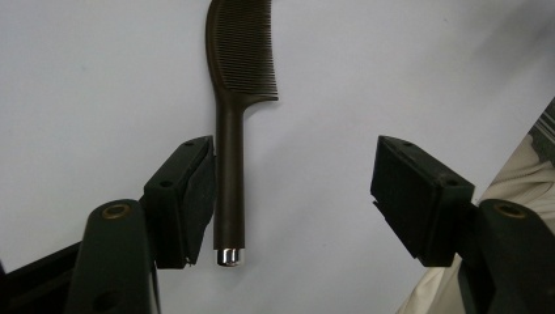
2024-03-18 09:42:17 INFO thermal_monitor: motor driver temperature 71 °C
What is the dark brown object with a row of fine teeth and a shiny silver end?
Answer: It is a comb with a handle.
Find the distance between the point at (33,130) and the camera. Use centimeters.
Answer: Roughly 18.1 cm.
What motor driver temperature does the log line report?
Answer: 71 °C
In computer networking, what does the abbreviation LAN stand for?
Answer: Local area network
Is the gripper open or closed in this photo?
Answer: It is open.
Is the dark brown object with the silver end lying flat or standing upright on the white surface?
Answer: It is lying flat.
